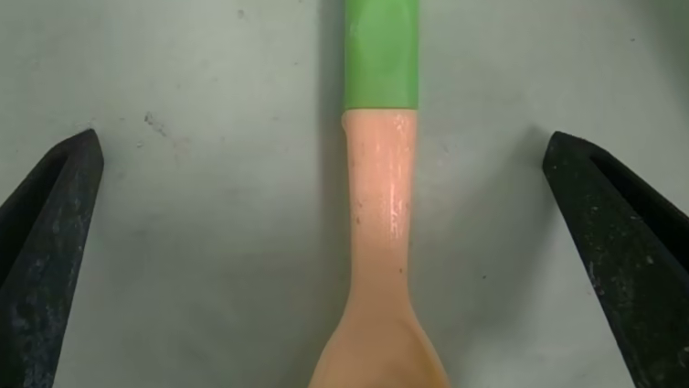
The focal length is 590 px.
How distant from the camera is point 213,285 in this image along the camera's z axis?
0.127 meters

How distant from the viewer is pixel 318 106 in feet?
0.412

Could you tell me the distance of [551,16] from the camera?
12.9 centimetres

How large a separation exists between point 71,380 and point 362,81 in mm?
90

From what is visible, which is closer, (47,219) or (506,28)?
(47,219)

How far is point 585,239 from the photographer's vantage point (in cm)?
11.1

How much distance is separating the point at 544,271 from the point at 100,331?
98 millimetres

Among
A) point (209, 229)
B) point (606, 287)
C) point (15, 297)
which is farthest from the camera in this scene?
point (209, 229)

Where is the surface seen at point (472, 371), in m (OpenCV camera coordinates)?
(0.028, 0.039, 0.135)

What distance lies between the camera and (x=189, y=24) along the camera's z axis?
121mm

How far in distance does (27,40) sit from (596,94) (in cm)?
12.2

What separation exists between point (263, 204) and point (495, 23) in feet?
0.206

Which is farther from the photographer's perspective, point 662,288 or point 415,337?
point 415,337

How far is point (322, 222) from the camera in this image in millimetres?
128

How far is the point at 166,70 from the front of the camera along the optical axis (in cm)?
12.1

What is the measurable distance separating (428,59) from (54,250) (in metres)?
0.083

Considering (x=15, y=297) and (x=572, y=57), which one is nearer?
(x=15, y=297)

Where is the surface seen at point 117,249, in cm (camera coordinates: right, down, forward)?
(-4.9, 1.2, 12.4)

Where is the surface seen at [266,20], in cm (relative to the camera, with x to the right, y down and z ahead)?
(-1.7, -3.7, 12.3)

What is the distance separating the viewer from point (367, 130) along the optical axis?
0.375ft

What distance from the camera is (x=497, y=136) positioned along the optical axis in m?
0.131

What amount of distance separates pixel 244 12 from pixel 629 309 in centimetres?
9.0

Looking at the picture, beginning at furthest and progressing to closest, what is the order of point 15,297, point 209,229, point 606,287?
point 209,229
point 606,287
point 15,297
